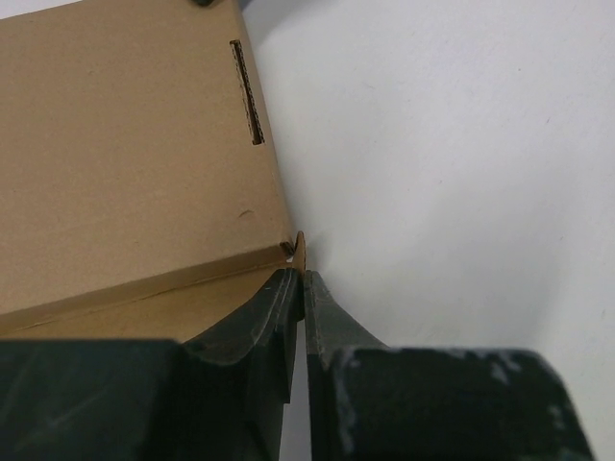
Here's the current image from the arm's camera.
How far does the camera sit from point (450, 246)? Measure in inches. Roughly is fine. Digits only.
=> 6
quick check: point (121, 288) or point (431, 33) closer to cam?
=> point (121, 288)
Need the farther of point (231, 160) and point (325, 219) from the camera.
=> point (325, 219)
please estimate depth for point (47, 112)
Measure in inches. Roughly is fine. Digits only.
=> 6
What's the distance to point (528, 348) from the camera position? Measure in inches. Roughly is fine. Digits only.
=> 6
